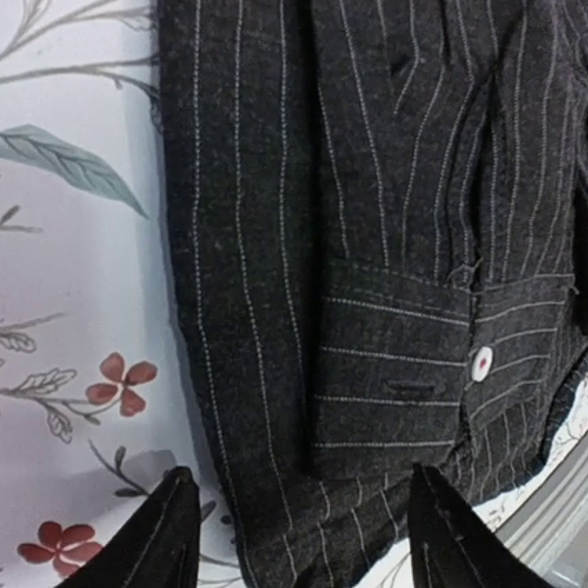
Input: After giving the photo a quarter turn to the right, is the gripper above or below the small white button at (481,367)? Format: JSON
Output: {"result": "above"}
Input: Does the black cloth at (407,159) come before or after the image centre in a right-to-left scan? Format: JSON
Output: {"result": "before"}
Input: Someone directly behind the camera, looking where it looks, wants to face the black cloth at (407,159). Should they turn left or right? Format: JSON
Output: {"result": "right"}
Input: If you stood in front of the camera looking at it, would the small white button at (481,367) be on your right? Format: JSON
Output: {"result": "no"}
